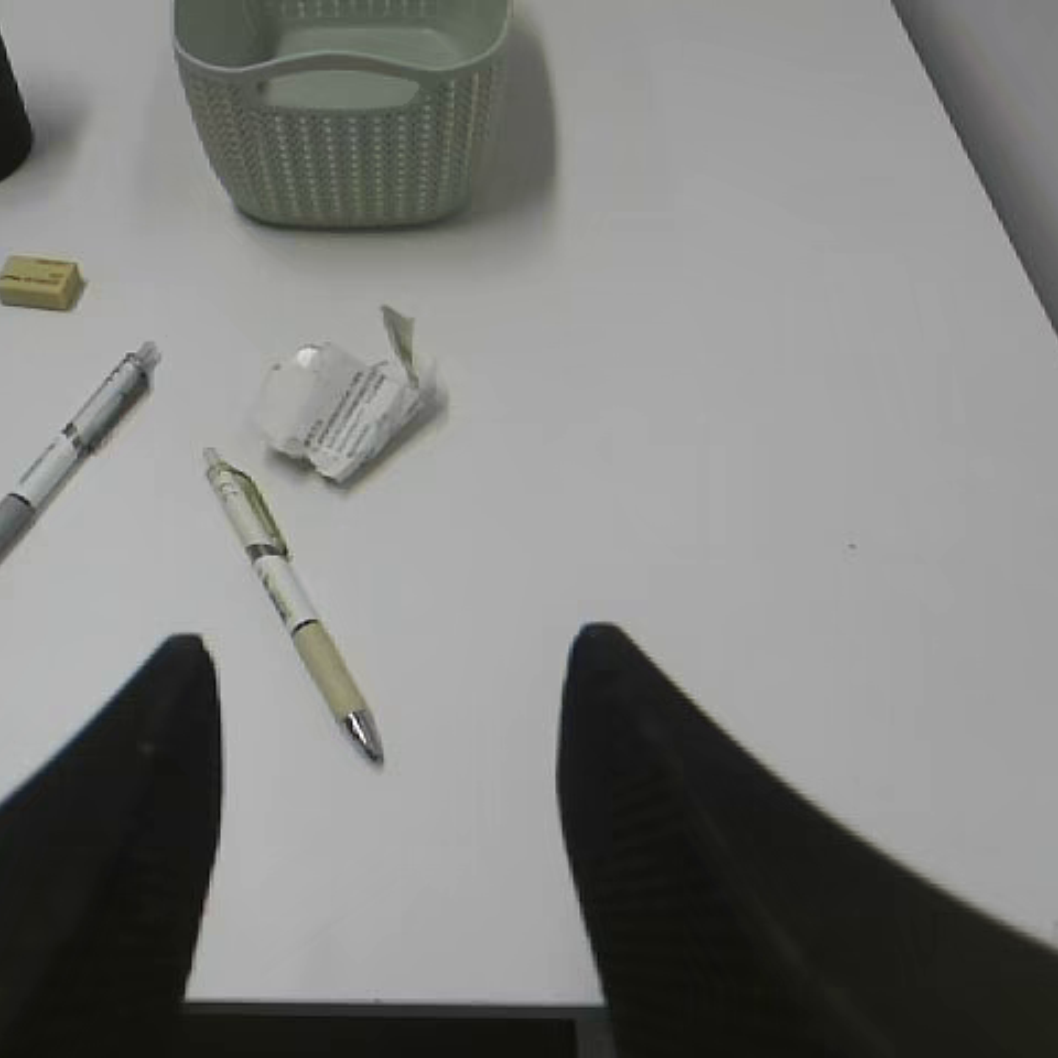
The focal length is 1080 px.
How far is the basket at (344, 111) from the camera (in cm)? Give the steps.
Actual size ≈ 13.4 cm
Edges: (192, 113), (497, 113)
Size in the image = 497 − 192 = 305 px
Distance = focal length × actual size / size in the image = 1080 × 13.4 / 305 = 47.4 cm
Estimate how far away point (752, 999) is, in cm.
6.6
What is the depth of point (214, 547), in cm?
40.7
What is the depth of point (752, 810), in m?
0.08
